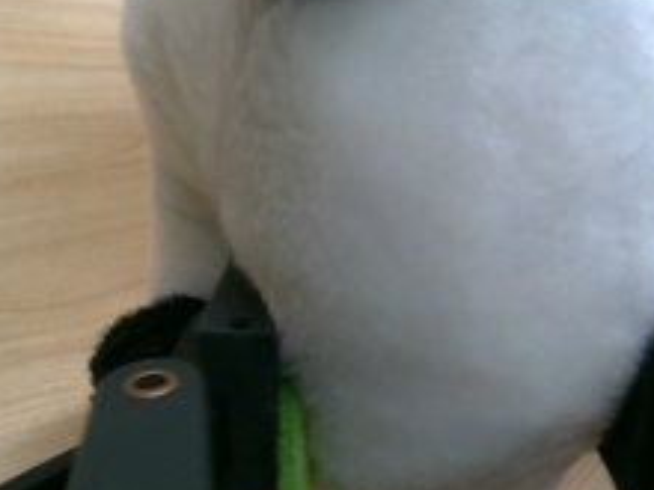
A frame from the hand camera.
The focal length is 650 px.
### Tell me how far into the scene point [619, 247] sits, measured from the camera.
Around 2.7 inches

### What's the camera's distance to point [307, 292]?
Around 3.1 inches

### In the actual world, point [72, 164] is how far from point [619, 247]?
Around 9.5 inches

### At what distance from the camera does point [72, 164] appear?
Around 10.5 inches

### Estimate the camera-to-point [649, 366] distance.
Around 3.0 inches

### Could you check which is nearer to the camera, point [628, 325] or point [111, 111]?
Point [628, 325]

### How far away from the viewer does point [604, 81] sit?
Around 2.6 inches

